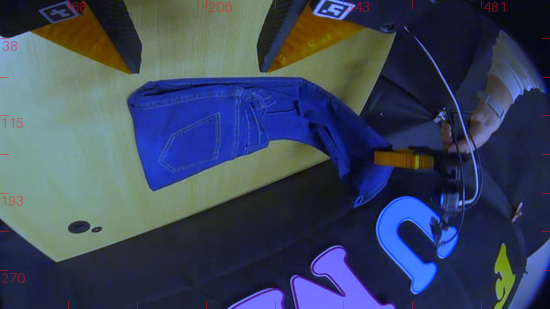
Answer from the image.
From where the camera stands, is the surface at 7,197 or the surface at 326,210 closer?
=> the surface at 7,197
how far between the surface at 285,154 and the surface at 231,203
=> 0.231 meters
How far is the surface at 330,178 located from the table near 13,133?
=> 0.831 meters
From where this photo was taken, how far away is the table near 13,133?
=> 0.193 meters
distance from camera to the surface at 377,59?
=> 0.724 meters
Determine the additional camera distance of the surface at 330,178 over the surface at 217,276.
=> 0.312 meters
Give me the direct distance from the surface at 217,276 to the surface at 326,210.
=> 0.369 meters
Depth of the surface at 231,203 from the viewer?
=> 0.669 meters
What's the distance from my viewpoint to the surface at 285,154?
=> 0.735 meters
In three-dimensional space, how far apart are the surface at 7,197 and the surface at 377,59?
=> 1.078 meters
